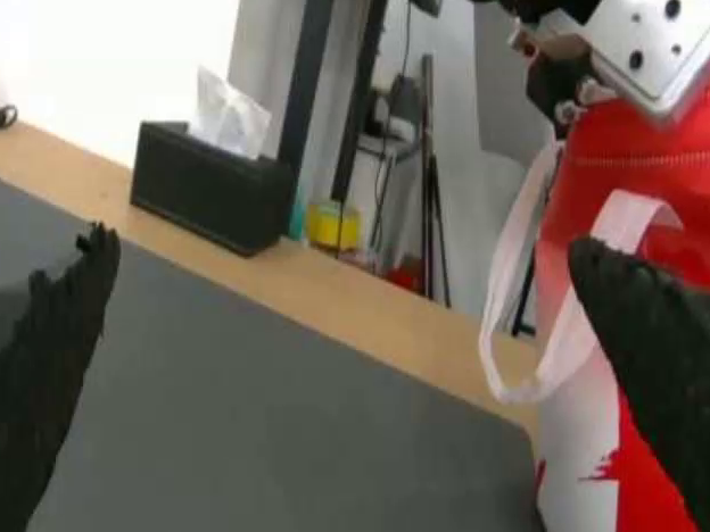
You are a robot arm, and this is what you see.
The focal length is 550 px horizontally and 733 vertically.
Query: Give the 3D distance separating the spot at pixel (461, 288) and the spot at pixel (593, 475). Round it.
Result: 297 cm or so.
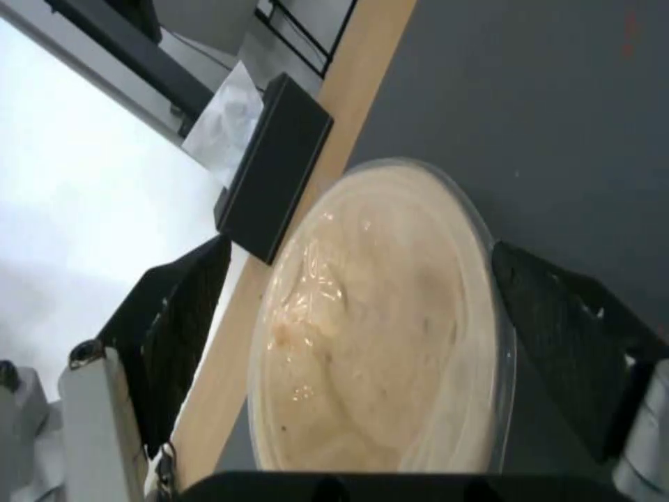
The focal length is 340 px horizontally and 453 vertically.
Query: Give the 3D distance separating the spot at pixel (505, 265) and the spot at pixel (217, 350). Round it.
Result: 58 cm or so.
